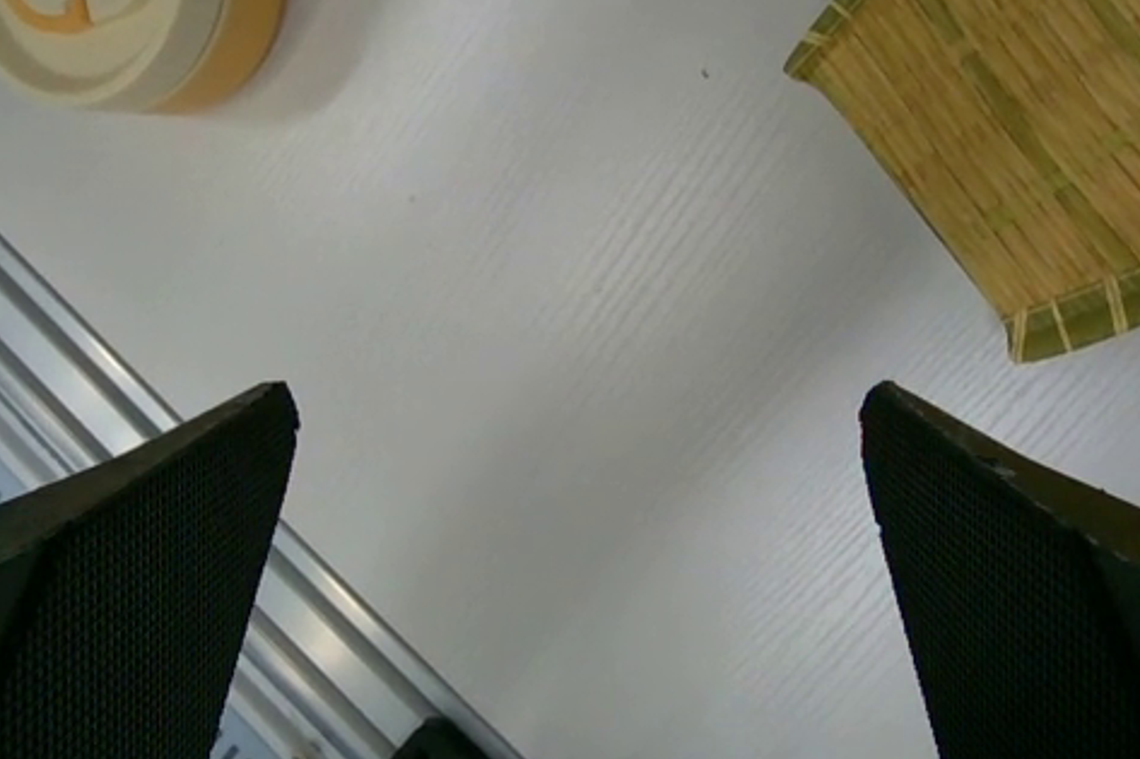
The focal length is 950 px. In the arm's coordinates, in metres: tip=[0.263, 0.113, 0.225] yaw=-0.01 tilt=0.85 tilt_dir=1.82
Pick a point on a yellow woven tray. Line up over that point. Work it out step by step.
Yellow woven tray: pixel (1095, 54)
Going straight down, the gripper lands at: (740, 294)
Gap right in the image ≈ 0.115 m
Gap up in the image ≈ 0.082 m
Image right, in the arm's axes = (cos(yaw), sin(yaw)) = (cos(-0.01), sin(-0.01)) = (1.000, -0.010)
Image up, in the arm's axes = (-sin(yaw), cos(yaw)) = (0.010, 1.000)
Move = gap right · image right + gap up · image up = 0.115 · (1.000, -0.010) + 0.082 · (0.010, 1.000) = (0.116, 0.081) m
Goal = tip + move = (0.263, 0.113) + (0.116, 0.081) = (0.379, 0.194) m
Length of the move = √(0.116² + 0.081²) = 0.141 m
Lined up before the move (within 0.02 m)? 0.141 ≥ 0.02, so no
